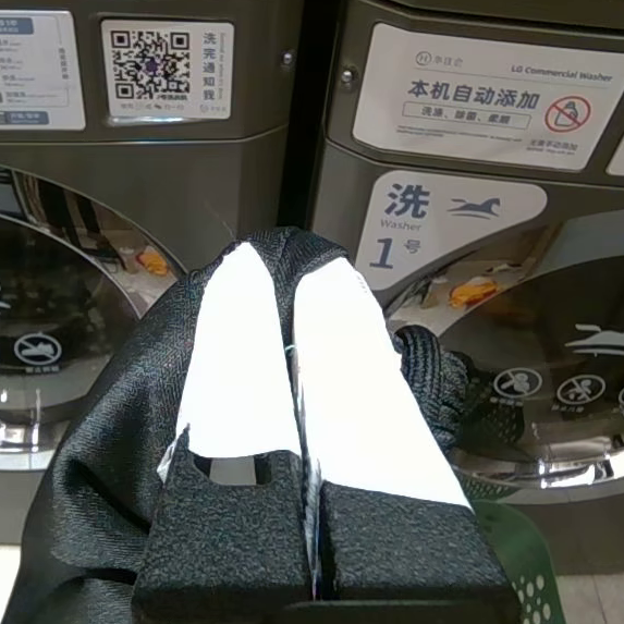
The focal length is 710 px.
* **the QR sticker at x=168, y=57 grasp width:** 3.8 in.
